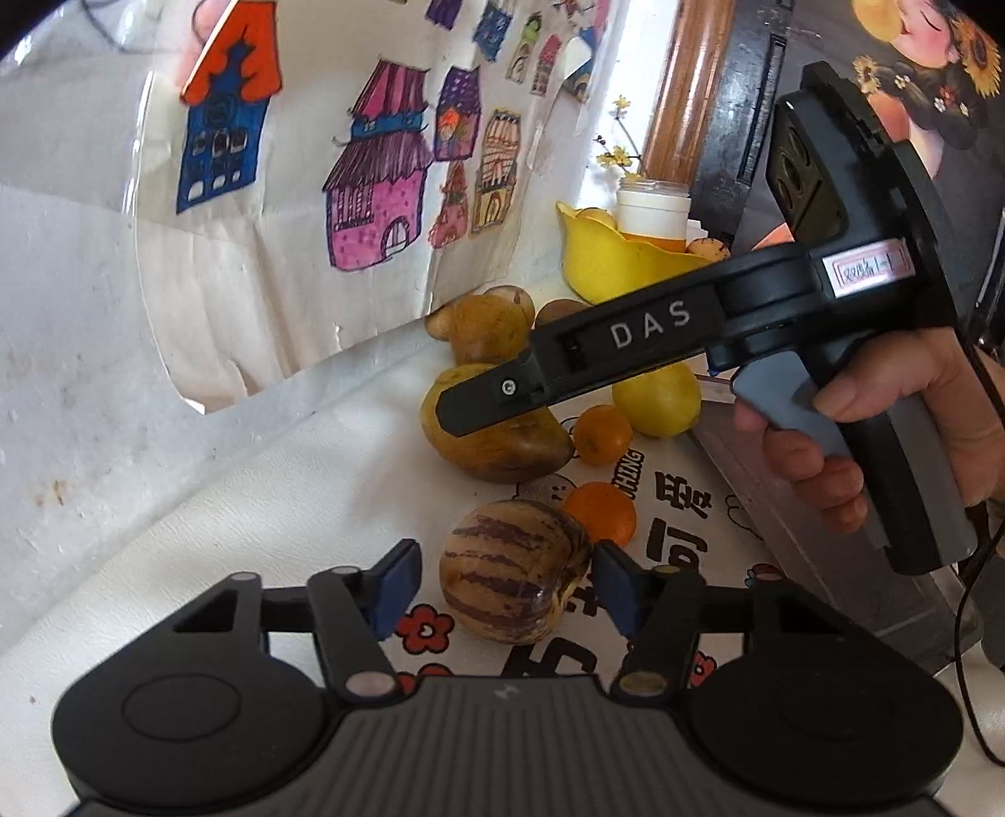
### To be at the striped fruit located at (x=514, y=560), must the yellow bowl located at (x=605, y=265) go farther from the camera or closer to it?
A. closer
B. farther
A

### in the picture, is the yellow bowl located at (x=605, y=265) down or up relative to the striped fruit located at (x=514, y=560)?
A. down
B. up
B

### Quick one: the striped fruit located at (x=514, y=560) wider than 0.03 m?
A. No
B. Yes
B

